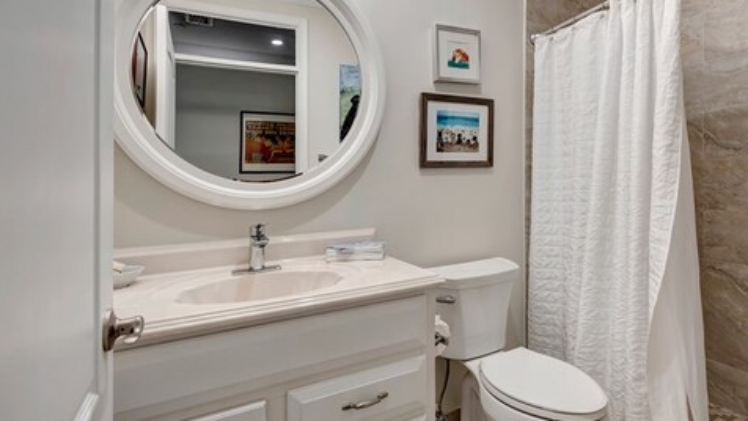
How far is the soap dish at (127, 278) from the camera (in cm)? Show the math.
Endpoints: (112, 274), (141, 274)
Real size ≈ 8.1 cm
Apparent size = 141 - 112 = 29 px
Focal length ≈ 410 px
Distance from the camera = focal length × real size / apparent size = 410 × 8.1 / 29 = 114.5 cm
